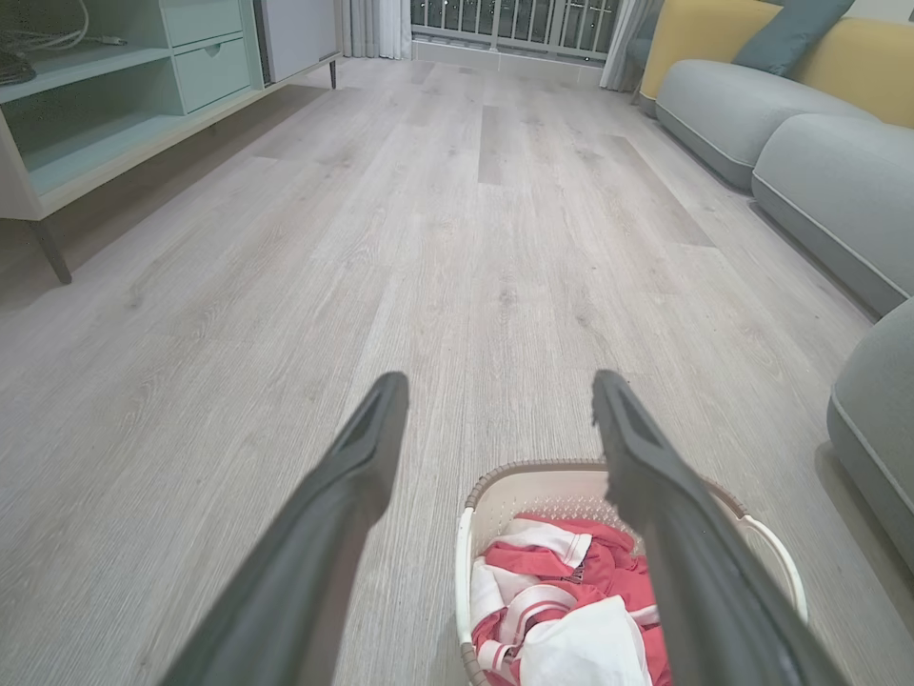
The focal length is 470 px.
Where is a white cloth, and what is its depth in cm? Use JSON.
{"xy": [582, 651], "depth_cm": 40.0}
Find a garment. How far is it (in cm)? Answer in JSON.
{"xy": [557, 565], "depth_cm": 47.9}
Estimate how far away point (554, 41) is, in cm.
378.5
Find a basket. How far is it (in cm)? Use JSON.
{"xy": [552, 489], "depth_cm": 51.7}
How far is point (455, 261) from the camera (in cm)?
114.8
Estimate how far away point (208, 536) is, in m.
0.548
